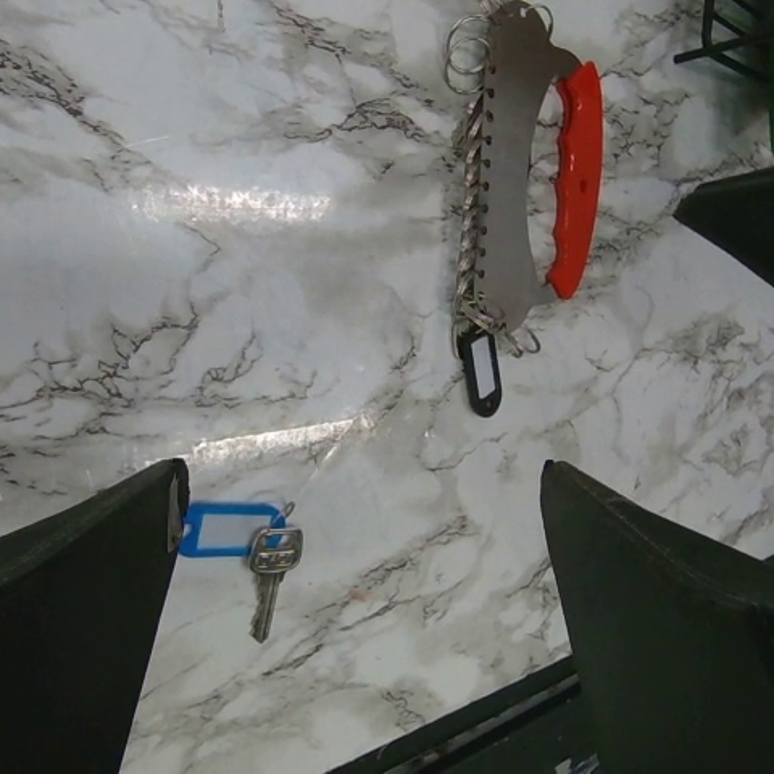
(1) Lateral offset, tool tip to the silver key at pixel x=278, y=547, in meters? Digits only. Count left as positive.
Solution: 0.040
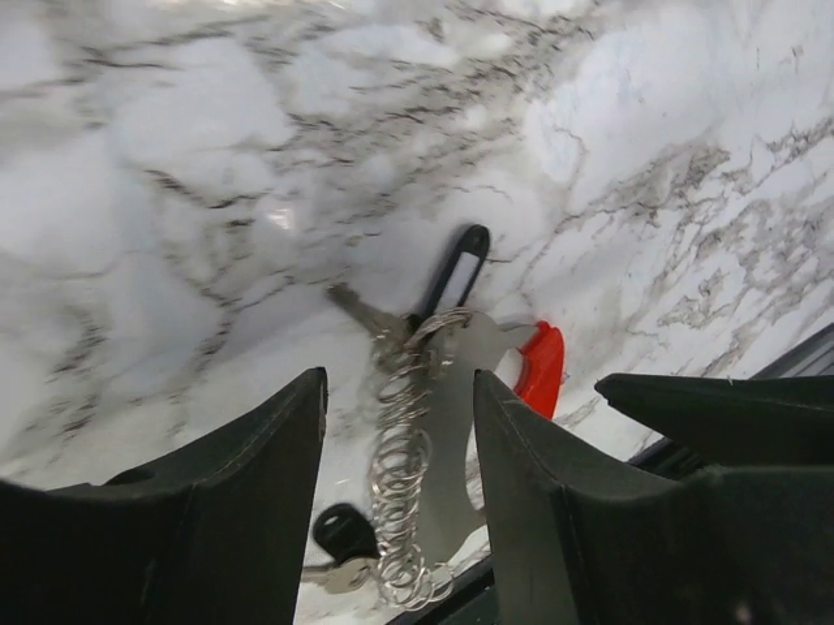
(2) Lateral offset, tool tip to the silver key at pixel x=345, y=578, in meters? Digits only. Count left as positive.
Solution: 0.028
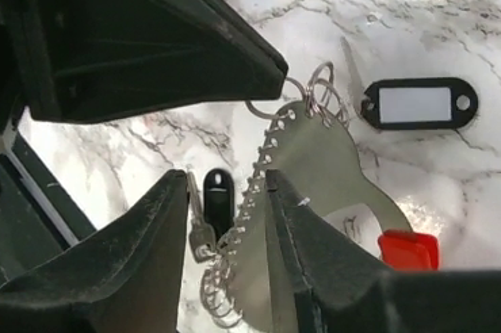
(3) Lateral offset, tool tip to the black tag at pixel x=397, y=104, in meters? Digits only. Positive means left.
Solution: -0.077
